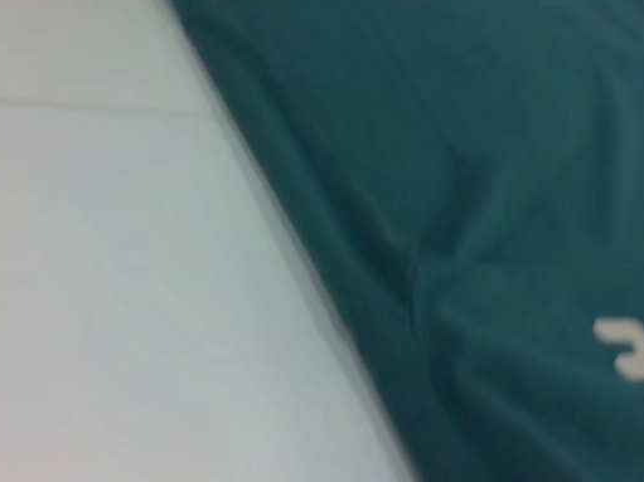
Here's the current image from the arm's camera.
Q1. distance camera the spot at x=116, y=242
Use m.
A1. Approximately 0.319 metres.

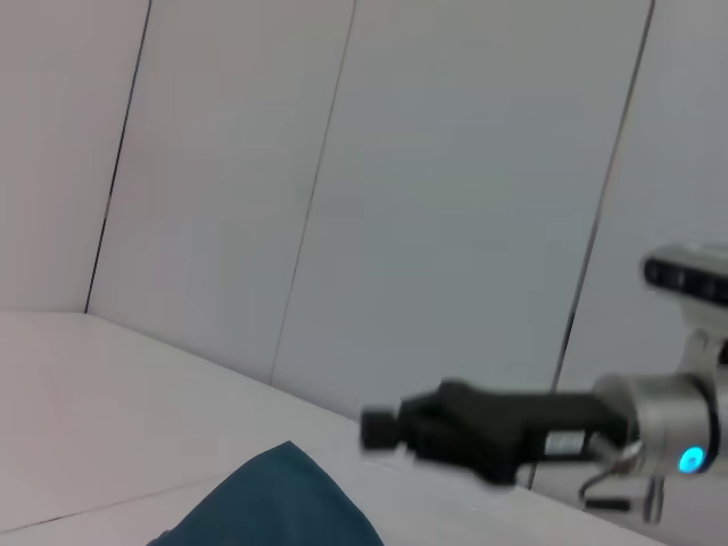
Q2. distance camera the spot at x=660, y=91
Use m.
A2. Approximately 0.737 metres.

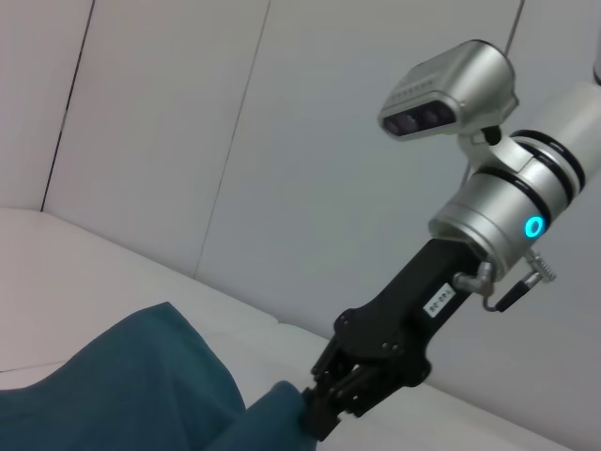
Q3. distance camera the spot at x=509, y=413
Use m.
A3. Approximately 0.717 metres.

